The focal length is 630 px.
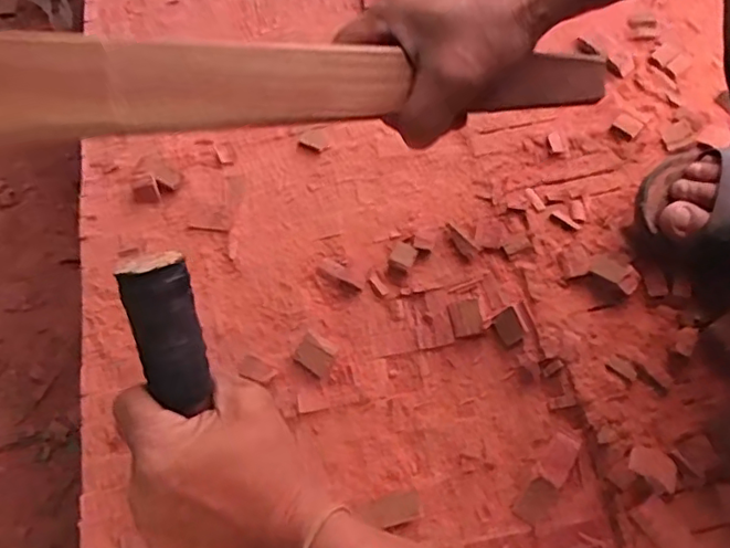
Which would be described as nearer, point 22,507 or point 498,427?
point 498,427

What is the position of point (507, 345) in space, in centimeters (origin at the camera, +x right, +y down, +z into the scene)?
(11.4, 5.6, 51.6)

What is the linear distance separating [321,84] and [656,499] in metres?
0.366

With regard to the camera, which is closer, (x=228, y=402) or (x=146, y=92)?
(x=146, y=92)

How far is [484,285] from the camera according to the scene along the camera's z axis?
535mm

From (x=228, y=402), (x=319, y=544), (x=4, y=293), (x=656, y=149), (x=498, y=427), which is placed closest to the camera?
(x=319, y=544)

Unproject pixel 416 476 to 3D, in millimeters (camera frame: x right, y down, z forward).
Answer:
(38, 150, 486)

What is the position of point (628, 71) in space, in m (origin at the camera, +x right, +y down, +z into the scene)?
(0.252, -0.194, 0.596)

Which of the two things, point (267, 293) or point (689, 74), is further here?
point (689, 74)

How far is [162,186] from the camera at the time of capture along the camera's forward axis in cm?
55.9

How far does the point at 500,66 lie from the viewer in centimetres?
35.6

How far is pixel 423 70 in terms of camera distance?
0.357 m

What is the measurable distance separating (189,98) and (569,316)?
344mm

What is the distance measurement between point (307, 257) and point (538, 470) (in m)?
0.247

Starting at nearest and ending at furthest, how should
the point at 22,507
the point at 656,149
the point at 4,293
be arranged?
the point at 656,149, the point at 22,507, the point at 4,293

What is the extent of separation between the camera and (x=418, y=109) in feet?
1.185

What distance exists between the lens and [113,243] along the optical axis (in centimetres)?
54.9

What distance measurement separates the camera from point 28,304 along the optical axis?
150.9 cm

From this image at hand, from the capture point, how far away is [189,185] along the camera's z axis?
0.565m

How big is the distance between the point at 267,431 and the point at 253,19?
456 mm

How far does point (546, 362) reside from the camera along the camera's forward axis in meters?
0.510

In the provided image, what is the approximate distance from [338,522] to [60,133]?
0.236 metres

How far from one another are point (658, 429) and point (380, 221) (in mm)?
271
